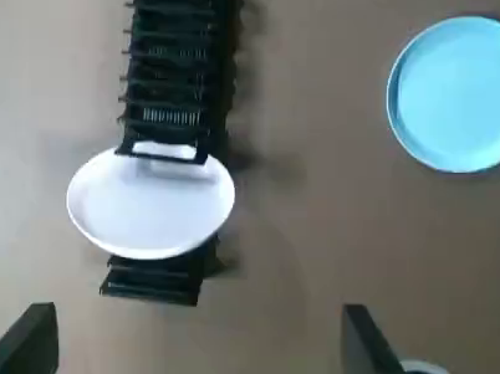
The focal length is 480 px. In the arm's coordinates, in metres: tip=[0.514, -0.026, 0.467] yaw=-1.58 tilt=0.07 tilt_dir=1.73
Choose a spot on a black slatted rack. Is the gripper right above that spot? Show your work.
Black slatted rack: at (179, 78)
Where the gripper would land: (248, 135)
Gap right in the image ≈ -0.080 m
Gap up in the image ≈ 0.074 m
Image right, in the arm's axes = (cos(yaw), sin(yaw)) = (cos(-1.58), sin(-1.58)) = (-0.009, -1.000)
Image up, in the arm's axes = (-sin(yaw), cos(yaw)) = (1.000, -0.009)
Move = gap right × image right + gap up × image up = -0.080 × (-0.009, -1.000) + 0.074 × (1.000, -0.009) = (0.075, 0.079) m
Goal = tip + move = (0.514, -0.026) + (0.075, 0.079) = (0.589, 0.053) m
Length of the move = √(0.075² + 0.079²) = 0.109 m
Lined up (within 0.02 m)? 0.109 ≥ 0.02, so no
